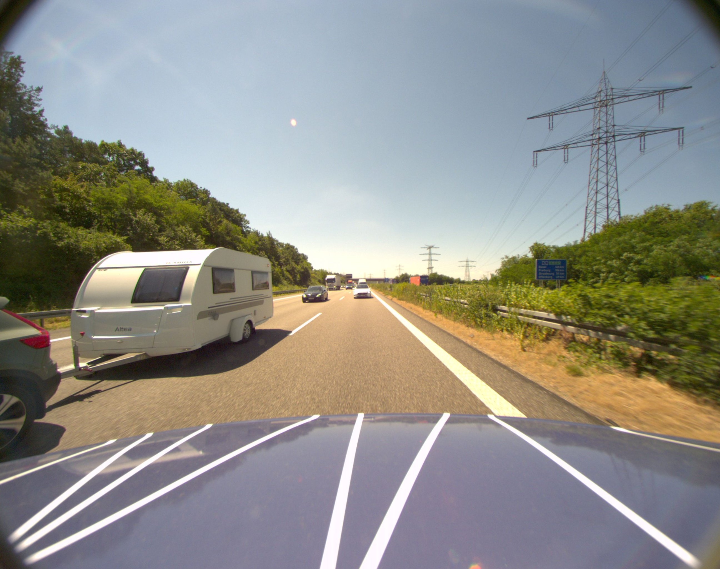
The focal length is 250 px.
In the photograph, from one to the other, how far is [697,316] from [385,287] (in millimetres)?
36562

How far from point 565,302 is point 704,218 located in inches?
1920

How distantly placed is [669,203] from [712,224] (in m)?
11.8

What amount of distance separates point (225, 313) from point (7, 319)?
334 cm

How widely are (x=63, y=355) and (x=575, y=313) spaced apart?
308 inches

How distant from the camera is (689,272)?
22506mm

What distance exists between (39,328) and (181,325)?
1.95 metres

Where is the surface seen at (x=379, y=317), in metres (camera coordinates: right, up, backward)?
(0.85, -1.43, -12.05)

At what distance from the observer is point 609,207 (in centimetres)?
4714

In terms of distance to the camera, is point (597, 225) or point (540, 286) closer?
point (540, 286)

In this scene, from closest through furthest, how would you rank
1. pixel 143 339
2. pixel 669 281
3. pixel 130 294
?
pixel 143 339, pixel 130 294, pixel 669 281

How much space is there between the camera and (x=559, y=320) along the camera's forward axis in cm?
533

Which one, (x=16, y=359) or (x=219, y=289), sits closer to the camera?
(x=16, y=359)

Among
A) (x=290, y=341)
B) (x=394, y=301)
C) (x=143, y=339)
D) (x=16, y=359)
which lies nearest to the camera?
(x=16, y=359)

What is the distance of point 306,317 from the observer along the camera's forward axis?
42.2 ft

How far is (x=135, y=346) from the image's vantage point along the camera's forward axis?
4.65 m

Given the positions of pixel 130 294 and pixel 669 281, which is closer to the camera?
pixel 130 294

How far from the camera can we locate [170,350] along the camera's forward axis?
187 inches

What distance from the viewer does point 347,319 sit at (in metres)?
11.9

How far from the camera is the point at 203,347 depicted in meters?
5.09

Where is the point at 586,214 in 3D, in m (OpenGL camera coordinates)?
(45.43, 14.75, -51.01)

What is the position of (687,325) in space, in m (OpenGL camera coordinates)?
(4.61, -0.54, -3.58)

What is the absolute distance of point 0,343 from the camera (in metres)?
2.49
